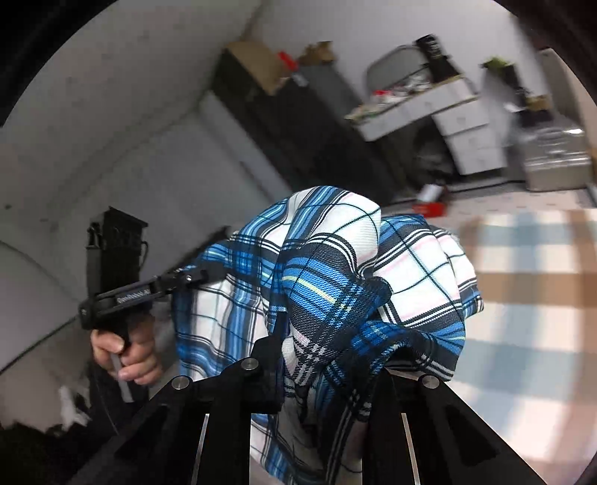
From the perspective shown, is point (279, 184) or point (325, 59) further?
point (279, 184)

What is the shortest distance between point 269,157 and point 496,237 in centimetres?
251.9

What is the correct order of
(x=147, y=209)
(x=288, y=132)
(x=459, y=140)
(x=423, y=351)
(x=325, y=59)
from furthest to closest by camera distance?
1. (x=147, y=209)
2. (x=288, y=132)
3. (x=325, y=59)
4. (x=459, y=140)
5. (x=423, y=351)

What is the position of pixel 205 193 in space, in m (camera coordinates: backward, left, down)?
(-2.783, 1.313, -0.836)

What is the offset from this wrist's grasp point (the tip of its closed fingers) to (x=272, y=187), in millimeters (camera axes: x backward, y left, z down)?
(-2660, 384, -897)

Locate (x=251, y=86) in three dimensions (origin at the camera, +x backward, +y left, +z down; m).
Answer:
(-1.792, 0.517, -1.692)

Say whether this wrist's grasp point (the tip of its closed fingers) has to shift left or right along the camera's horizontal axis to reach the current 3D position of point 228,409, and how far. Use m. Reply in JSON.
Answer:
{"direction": "left", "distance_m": 0.025}

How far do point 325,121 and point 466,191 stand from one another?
1.173 metres

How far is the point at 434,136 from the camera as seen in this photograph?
4.151 feet

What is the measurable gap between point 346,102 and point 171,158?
2371 mm

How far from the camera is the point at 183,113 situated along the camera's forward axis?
2423 mm

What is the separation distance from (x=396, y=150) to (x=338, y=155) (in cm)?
48.0

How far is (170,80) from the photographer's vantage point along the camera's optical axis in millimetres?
1622

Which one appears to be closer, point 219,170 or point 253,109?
point 253,109

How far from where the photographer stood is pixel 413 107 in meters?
1.103

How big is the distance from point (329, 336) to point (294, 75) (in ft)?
6.471

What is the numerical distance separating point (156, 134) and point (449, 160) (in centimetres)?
344.3

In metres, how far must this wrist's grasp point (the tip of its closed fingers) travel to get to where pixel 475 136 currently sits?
1.512

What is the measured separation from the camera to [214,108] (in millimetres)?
2389

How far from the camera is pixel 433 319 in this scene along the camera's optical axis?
0.104 meters

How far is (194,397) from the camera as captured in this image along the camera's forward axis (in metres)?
0.064

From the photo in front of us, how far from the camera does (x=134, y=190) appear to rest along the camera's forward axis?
91.76 inches

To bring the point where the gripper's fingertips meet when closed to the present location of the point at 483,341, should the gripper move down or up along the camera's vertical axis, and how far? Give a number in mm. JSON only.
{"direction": "down", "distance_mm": 68}

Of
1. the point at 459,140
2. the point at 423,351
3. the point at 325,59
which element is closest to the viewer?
the point at 423,351

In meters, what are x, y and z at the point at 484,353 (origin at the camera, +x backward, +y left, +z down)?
(-0.187, -0.213, 0.115)

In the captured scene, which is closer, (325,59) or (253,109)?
(325,59)

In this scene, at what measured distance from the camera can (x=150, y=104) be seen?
176.1cm
